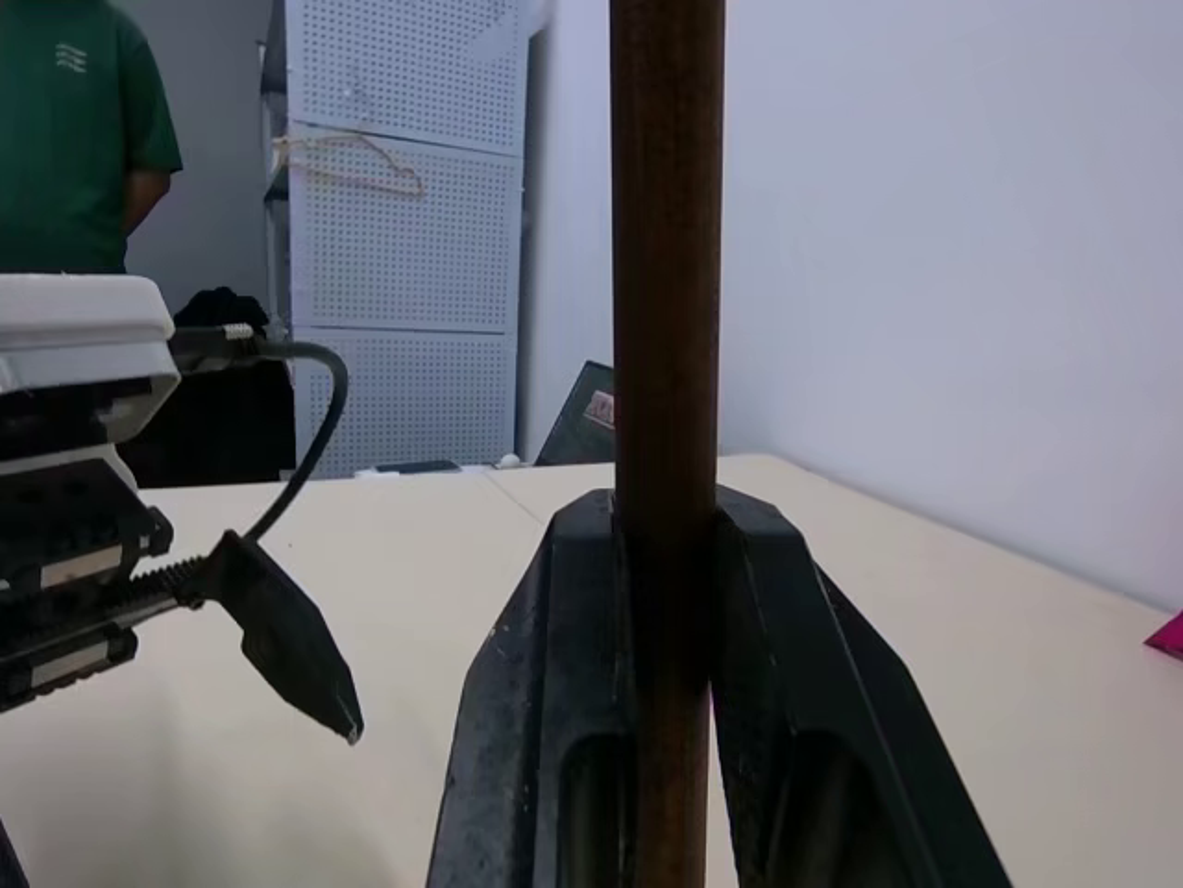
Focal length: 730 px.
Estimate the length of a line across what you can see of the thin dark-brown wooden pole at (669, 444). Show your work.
Actual size ≈ 1.1 cm
Endpoints: (618, 444), (716, 444)
Size in the image = 716 - 618 = 98 px
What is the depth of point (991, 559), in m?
0.603
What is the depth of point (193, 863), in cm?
24.7
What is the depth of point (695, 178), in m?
0.073
